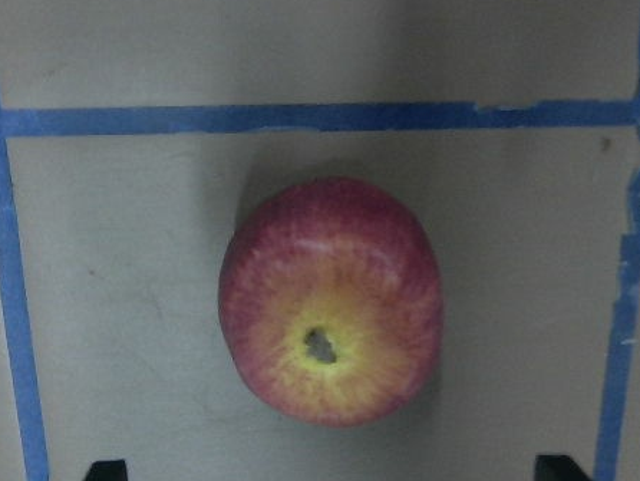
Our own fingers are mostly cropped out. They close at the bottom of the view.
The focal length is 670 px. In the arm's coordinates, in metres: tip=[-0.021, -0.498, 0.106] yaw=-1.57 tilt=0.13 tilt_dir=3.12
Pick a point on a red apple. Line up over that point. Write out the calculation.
Red apple: pixel (332, 300)
Spot straight below the gripper: (317, 389)
Offset right in the image ≈ 0.004 m
Offset up in the image ≈ 0.029 m
Image right, in the arm's axes = (cos(yaw), sin(yaw)) = (cos(-1.57), sin(-1.57)) = (0.001, -1.000)
Image up, in the arm's axes = (-sin(yaw), cos(yaw)) = (1.000, 0.001)
Move = offset right × image right + offset up × image up = 0.004 × (0.001, -1.000) + 0.029 × (1.000, 0.001) = (0.029, -0.004) m
Goal = tip + move = (-0.021, -0.498) + (0.029, -0.004) = (0.008, -0.502) m
Length of the move = √(0.029² + (-0.004)²) = 0.029 m
Lined up already (within 0.02 m)? 0.029 ≥ 0.02, so no
